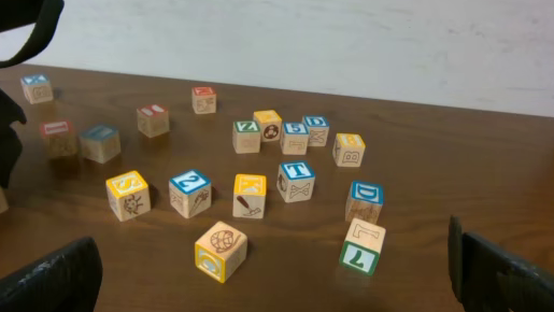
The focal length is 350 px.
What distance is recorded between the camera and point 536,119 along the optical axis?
62.5 centimetres

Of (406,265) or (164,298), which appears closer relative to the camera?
(164,298)

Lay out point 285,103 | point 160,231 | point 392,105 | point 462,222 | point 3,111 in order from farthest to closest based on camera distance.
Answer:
point 392,105
point 285,103
point 462,222
point 160,231
point 3,111

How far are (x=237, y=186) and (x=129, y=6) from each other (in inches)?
15.27

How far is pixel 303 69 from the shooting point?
1.949ft

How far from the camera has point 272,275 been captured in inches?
11.50

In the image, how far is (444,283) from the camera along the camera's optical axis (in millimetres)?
305

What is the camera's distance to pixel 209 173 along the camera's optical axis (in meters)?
0.394

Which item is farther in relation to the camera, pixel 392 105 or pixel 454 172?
pixel 392 105

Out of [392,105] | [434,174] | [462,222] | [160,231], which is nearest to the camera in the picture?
[160,231]

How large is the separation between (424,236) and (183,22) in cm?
46.4

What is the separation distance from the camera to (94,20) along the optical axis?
21.64 inches

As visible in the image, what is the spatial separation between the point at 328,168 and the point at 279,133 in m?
0.079

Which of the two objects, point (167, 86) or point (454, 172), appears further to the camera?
point (167, 86)

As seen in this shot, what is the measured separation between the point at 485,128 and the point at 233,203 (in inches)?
18.14

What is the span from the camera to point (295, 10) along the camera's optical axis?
541 millimetres

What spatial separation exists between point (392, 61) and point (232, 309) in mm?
479

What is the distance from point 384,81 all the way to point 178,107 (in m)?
0.351

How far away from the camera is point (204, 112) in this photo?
0.510 metres

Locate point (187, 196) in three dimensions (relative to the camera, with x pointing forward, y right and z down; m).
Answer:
(0.317, -0.081, 0.036)

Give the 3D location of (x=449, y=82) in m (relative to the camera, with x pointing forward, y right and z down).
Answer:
(0.606, 0.300, -0.129)

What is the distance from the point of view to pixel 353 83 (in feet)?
1.994

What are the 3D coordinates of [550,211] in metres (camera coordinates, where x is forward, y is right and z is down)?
(0.406, 0.315, 0.064)
